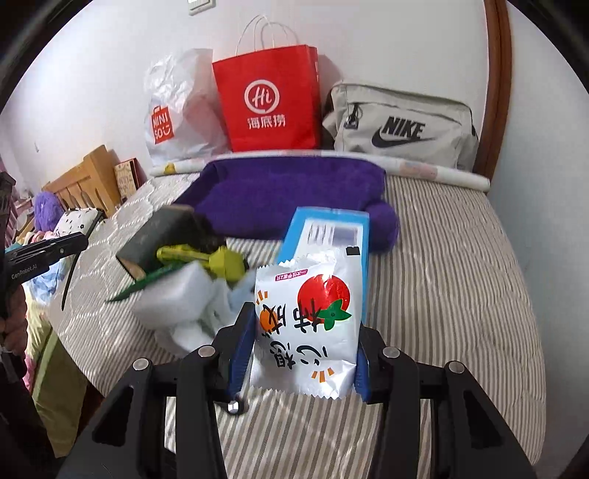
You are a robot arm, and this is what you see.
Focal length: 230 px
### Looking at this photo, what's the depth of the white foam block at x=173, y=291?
7.1 inches

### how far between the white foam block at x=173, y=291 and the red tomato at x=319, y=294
6.0 inches

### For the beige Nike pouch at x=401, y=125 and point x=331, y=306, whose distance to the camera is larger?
the beige Nike pouch at x=401, y=125

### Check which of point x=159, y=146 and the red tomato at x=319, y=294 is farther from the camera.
point x=159, y=146

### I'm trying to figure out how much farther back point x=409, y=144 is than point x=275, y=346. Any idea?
11.6 inches

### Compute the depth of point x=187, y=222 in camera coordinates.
11.4 inches

